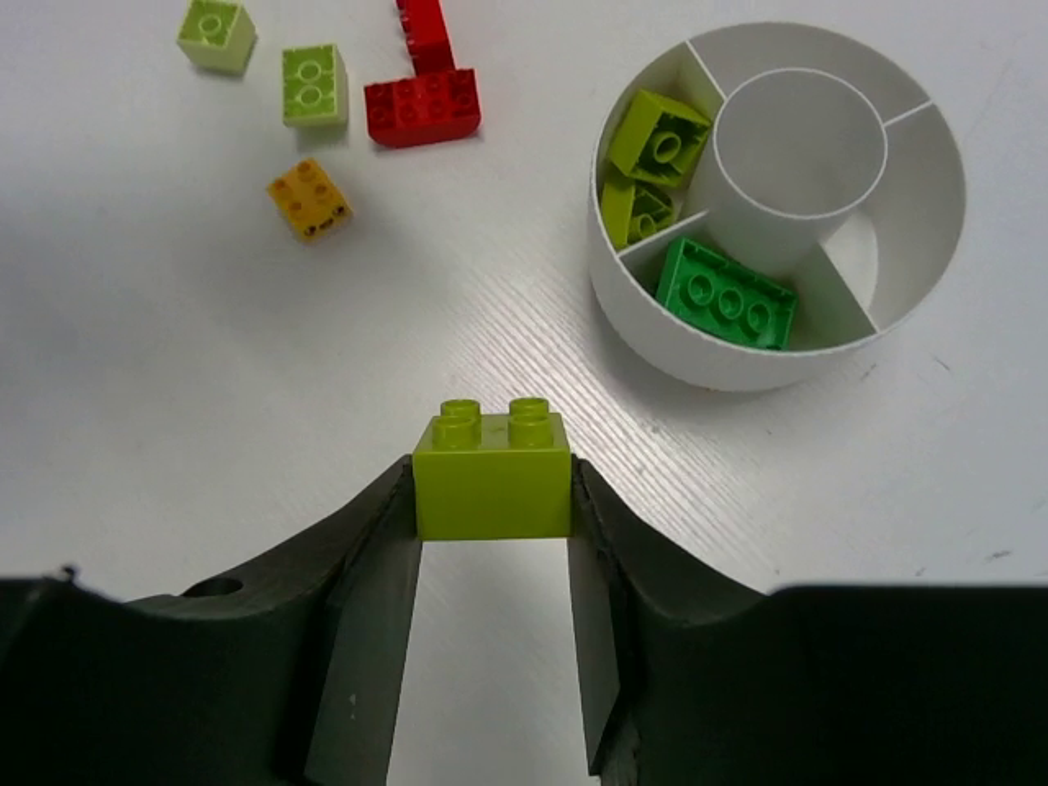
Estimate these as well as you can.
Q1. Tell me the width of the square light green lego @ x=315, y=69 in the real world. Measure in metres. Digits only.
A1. 0.035

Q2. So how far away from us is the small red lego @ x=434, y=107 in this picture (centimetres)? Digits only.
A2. 35.4

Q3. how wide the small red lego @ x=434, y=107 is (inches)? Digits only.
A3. 1.4

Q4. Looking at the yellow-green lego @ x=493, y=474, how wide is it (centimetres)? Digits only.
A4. 3.1

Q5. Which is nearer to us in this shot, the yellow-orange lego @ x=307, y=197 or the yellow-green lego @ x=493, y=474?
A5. yellow-green lego

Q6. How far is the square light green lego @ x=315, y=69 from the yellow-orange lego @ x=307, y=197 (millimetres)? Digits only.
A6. 80

